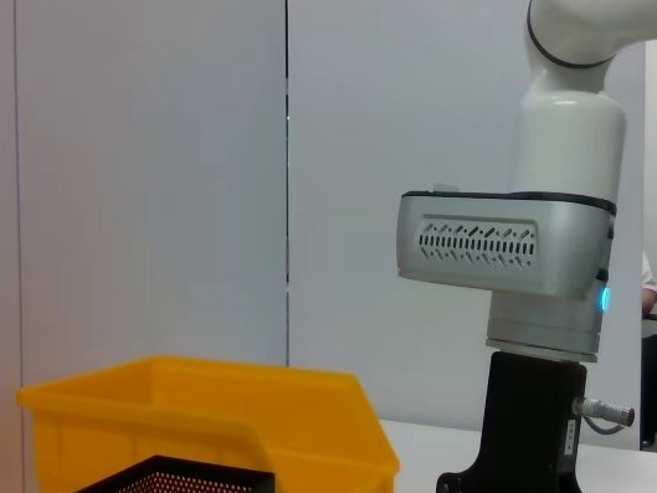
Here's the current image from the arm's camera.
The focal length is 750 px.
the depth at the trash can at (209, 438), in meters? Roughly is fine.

approx. 0.43m

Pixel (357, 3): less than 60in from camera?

yes

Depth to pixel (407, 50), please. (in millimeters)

approx. 873mm

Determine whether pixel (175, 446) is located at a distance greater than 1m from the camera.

no

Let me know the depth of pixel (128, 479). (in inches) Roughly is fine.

approx. 15in

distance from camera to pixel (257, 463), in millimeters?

approx. 422mm

